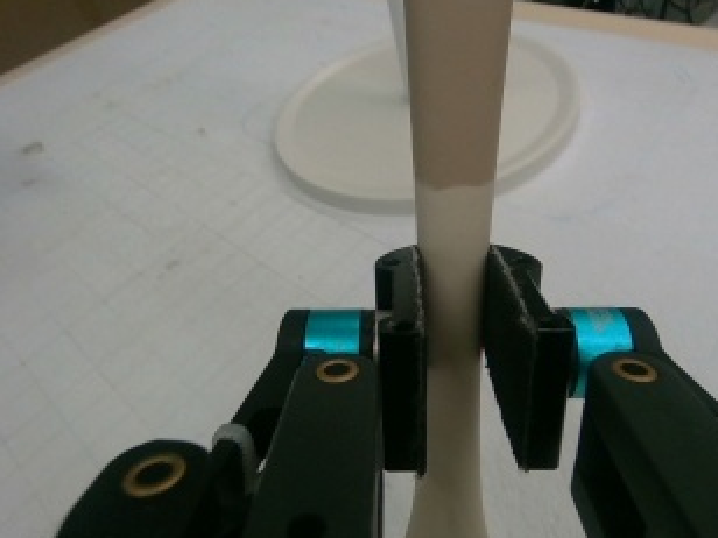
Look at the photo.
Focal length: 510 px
- closest between pixel (120, 248) and pixel (217, 82): Pixel (120, 248).
- pixel (50, 133) → pixel (544, 87) length: 413 mm.
- pixel (50, 133)-pixel (532, 110) closer to camera: Pixel (532, 110).
- pixel (681, 152) depth: 269 mm.
